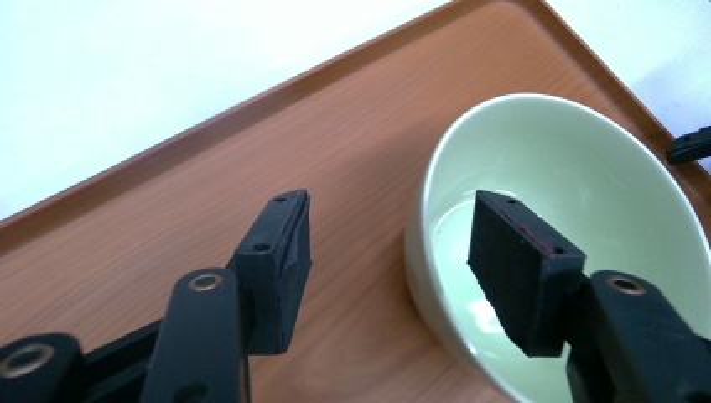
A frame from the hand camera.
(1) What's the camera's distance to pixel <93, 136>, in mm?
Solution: 163 mm
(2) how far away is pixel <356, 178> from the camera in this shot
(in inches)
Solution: 7.4 in
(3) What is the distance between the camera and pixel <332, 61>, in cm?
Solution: 19.5 cm
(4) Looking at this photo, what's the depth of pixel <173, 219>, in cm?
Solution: 15.9 cm
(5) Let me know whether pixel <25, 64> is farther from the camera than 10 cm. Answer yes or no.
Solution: yes
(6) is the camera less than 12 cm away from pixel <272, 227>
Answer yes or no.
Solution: yes
